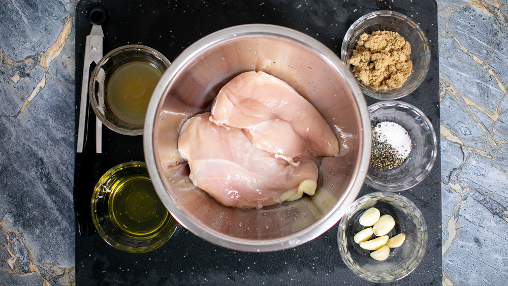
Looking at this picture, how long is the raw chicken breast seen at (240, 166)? I'd put the raw chicken breast seen at (240, 166) at 13.4 cm.
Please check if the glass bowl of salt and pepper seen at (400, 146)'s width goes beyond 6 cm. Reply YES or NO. YES
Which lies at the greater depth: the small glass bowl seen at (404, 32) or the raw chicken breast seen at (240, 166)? The more distant is the small glass bowl.
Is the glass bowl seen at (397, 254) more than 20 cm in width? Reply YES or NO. NO
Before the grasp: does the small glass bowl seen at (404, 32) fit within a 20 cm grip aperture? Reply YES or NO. YES
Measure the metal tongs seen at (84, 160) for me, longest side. Probably 23.8 cm.
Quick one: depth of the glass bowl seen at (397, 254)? That's 45.5 cm.
